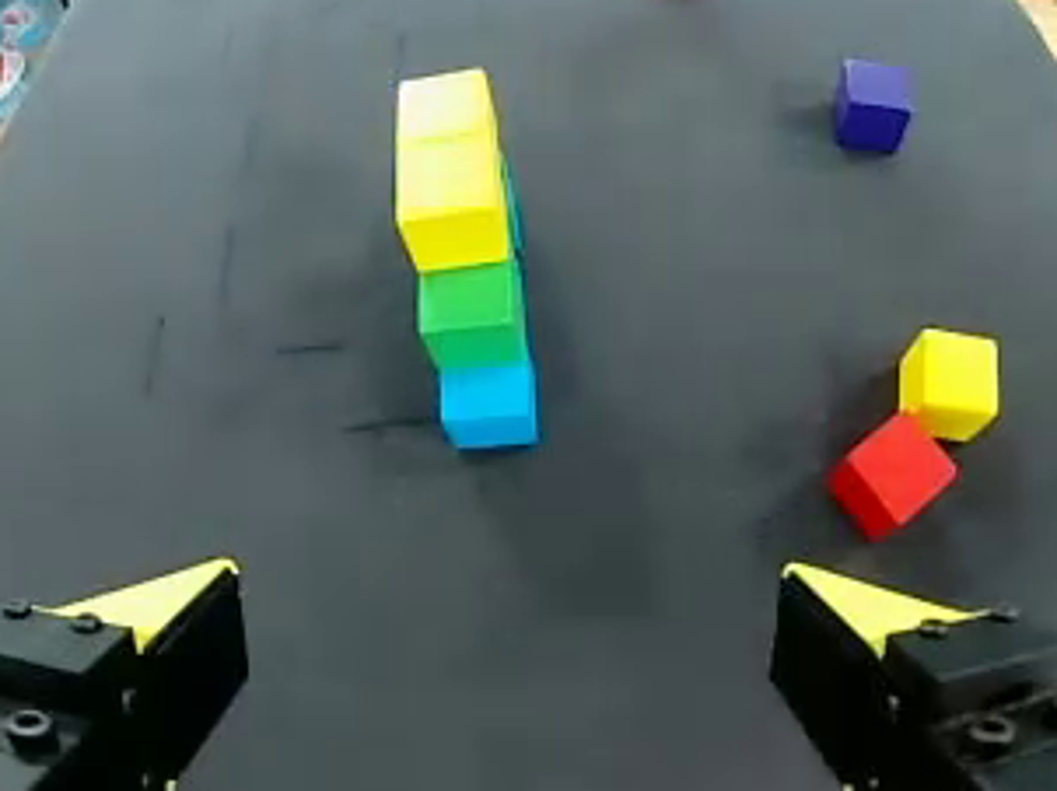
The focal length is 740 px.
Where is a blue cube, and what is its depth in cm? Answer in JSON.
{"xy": [491, 397], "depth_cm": 24.7}
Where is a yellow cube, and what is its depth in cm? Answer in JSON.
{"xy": [453, 222], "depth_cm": 22.0}
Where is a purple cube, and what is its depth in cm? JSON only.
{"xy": [873, 113], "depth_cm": 29.3}
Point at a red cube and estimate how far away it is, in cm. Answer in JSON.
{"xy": [897, 467], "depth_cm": 21.4}
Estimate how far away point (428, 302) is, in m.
0.23
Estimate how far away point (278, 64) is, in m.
0.40
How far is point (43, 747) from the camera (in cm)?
5.0
